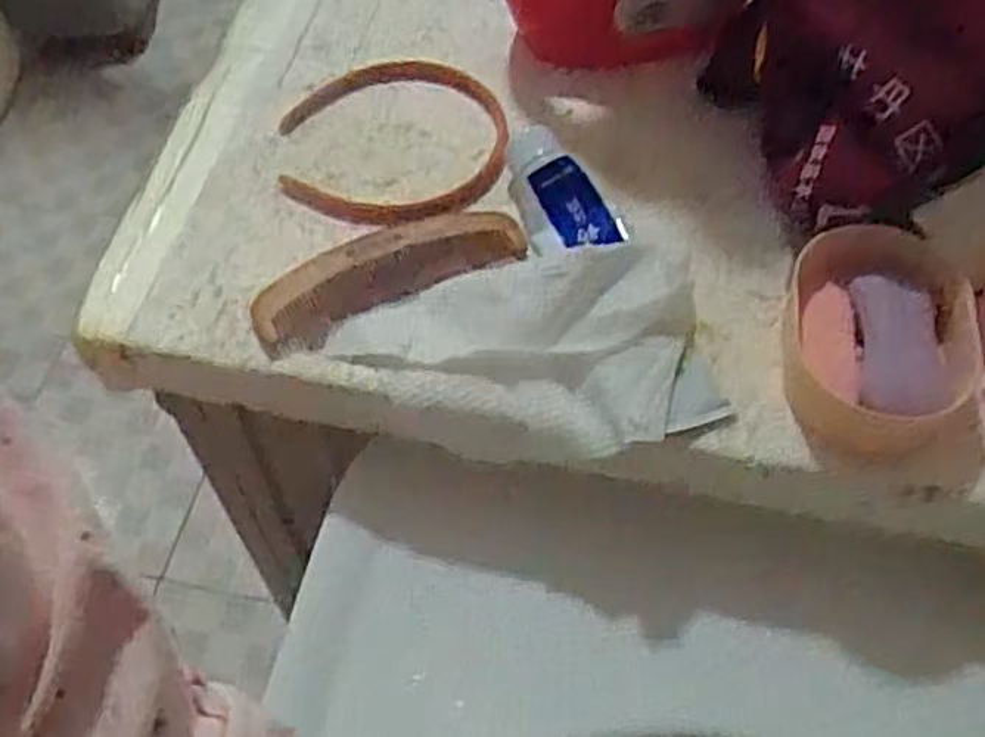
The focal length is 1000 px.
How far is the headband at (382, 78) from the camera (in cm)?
60.4
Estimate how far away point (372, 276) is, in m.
0.54
